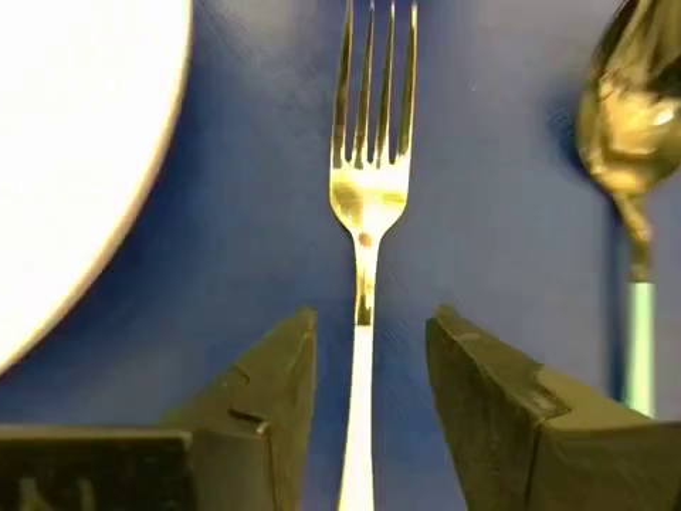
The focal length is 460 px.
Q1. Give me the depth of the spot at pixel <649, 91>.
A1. approx. 0.126 metres

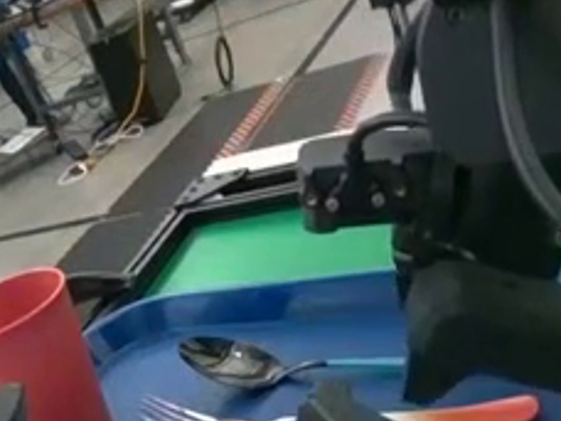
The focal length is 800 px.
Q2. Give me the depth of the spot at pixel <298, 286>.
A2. approx. 0.552 metres

